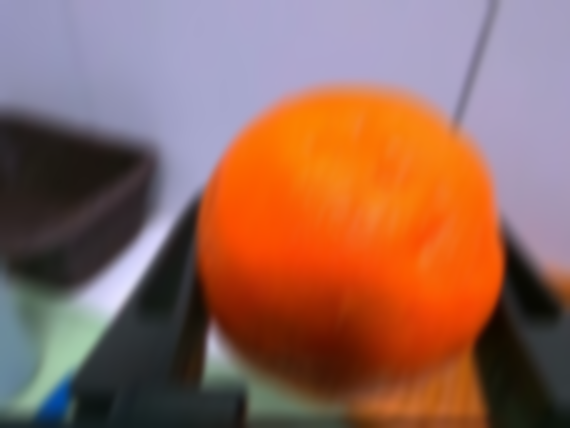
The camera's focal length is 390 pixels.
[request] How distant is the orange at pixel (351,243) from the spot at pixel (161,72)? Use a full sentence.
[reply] The 3D distance between the spot at pixel (161,72) and the orange at pixel (351,243) comes to 39.6 centimeters.
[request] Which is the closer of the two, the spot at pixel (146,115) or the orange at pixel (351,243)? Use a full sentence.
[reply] In the comparison between the spot at pixel (146,115) and the orange at pixel (351,243), the closer to the camera is the orange at pixel (351,243).
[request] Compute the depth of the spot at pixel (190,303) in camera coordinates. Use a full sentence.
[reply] Seen from the camera, the spot at pixel (190,303) lies at a depth of 8.7 centimeters.
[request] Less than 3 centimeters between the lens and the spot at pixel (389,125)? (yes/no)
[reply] No.
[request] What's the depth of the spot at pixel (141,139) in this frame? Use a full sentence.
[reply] By my estimate, the spot at pixel (141,139) is 46.6 centimeters from the camera.
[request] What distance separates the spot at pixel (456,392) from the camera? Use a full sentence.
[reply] The depth of the spot at pixel (456,392) is 32.4 centimeters.
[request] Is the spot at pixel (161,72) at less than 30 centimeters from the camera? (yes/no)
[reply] No.
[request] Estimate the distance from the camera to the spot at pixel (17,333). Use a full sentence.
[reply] Looking through the camera, the spot at pixel (17,333) is about 29.8 centimeters away.
